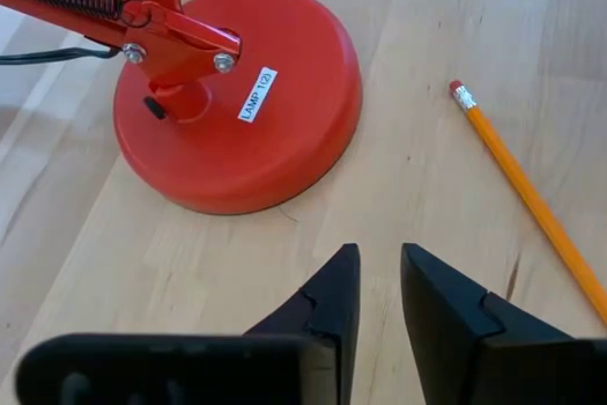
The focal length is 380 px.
Measured at the fingertips, my distance to the orange pencil at pixel (597, 295) is 121 millimeters.
